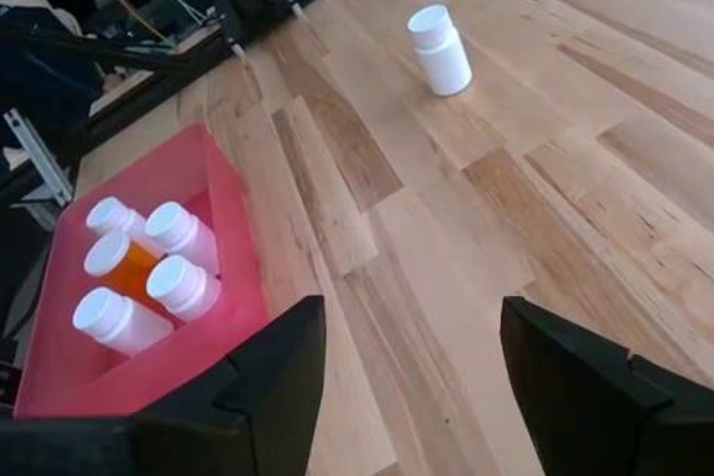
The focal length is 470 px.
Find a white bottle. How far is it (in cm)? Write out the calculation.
Location: (440, 48)
Endpoints: (423, 9), (456, 91)
Size in the image = sqrt((456 - 423)^2 + (91 - 9)^2) = 88 px
Actual size: about 7.6 cm
Distance = focal length * actual size / size in the image = 470 * 7.6 / 88 = 40.6 cm
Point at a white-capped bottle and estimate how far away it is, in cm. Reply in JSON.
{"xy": [111, 216], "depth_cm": 42.7}
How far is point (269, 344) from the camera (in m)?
0.080
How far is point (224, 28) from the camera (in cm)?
72.4
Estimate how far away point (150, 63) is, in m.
0.692
